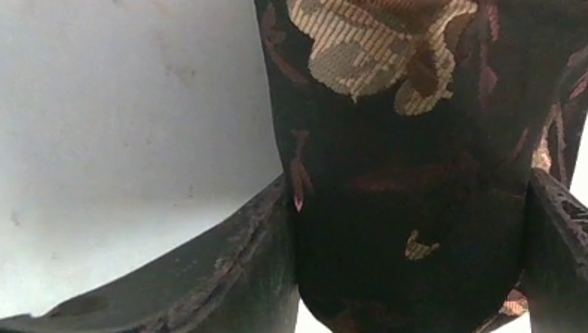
If I'm looking through this camera, how far away is pixel (199,99), in m? Answer in JSON.
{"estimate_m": 0.138}
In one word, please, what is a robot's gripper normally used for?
Grasping
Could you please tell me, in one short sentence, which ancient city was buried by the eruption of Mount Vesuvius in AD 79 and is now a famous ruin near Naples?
The city was Pompeii.
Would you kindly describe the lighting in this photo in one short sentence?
The lighting is uneven, with a bright background and much of the foreground in deep shadow.
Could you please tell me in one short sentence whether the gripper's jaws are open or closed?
The gripper's jaws are open, with a clear gap between them.
